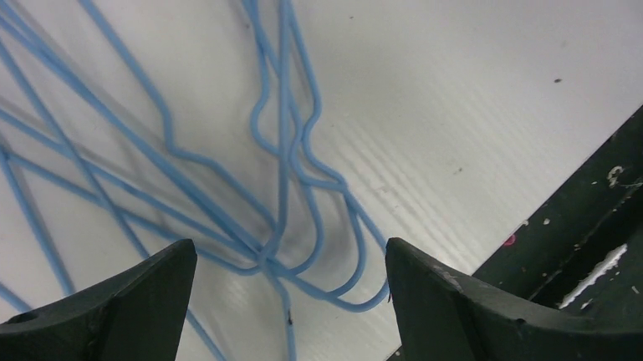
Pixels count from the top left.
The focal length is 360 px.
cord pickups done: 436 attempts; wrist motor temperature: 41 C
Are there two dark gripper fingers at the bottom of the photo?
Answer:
Yes, there are two.
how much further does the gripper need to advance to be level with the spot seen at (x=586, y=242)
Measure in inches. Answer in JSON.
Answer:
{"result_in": 0.9}
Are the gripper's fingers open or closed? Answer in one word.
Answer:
Open
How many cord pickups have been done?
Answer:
436 attempts at picking up the cord have been done.
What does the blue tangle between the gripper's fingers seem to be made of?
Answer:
It seems to be made of thin cord or string.
